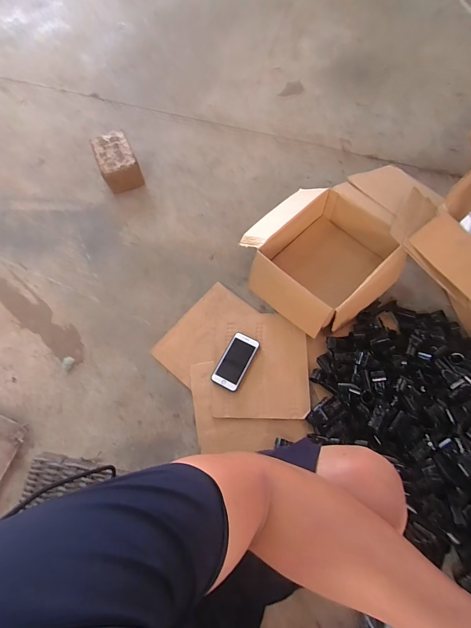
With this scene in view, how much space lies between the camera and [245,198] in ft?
3.647

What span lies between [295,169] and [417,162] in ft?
1.594

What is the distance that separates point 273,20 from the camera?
170.0 cm

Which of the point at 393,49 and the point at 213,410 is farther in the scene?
the point at 393,49

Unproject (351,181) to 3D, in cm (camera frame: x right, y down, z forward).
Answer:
(37.8, -43.0, 100.6)

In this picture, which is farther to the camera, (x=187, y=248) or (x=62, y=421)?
(x=187, y=248)

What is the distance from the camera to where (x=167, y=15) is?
171.4 cm

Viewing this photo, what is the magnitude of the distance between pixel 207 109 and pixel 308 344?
1153 mm

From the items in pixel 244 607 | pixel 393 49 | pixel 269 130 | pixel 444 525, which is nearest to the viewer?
pixel 244 607

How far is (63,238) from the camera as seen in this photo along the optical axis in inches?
41.81

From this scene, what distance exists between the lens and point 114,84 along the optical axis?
1.442 meters

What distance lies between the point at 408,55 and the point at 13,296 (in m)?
2.026

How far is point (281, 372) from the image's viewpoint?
84.8 centimetres

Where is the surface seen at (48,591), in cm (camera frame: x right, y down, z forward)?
(-7.4, 10.9, 12.2)

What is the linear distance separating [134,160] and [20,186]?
0.461m

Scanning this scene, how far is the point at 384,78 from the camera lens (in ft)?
4.672

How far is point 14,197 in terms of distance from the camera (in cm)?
114.2

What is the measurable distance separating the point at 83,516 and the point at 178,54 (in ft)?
6.480

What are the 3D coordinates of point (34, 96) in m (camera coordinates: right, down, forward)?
(-0.895, -0.972, 1.380)

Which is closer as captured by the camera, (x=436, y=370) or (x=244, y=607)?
(x=244, y=607)

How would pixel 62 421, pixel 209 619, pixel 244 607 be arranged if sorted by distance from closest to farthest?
pixel 209 619 < pixel 244 607 < pixel 62 421

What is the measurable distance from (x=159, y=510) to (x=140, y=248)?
0.938m

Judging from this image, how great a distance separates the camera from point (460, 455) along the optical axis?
28.65 inches
